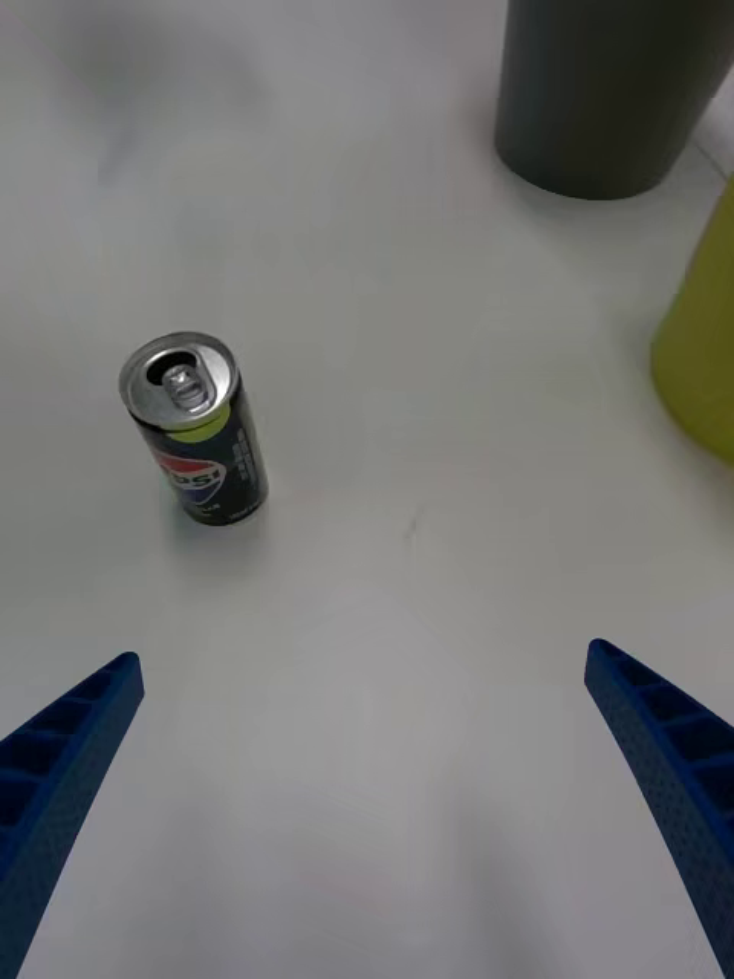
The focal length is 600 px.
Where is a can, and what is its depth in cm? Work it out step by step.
Pixel: (191, 406)
Opposite edges: (152, 452), (246, 404)
Size in pixels = √((246 - 152)² + (452 - 404)²) = 106 px
True size ≈ 4.8 cm
Depth = focal length · true size / size in pixels = 600 · 4.8 / 106 = 27.2 cm
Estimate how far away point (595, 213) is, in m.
0.476
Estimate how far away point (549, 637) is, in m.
0.312
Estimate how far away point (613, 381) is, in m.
0.394
